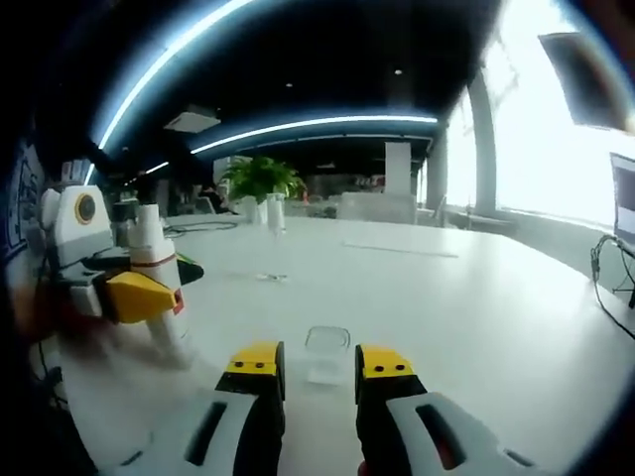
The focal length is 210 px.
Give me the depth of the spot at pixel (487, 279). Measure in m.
0.293 meters from the camera.
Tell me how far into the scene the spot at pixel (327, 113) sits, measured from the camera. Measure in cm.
343.7 centimeters.
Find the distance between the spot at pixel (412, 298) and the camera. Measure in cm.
Approximately 24.4 centimeters.
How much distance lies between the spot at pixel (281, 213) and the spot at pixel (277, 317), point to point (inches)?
Around 5.9 inches.
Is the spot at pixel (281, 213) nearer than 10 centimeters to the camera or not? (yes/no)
No.
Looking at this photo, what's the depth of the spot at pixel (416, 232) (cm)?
I'd estimate 79.1 centimeters.
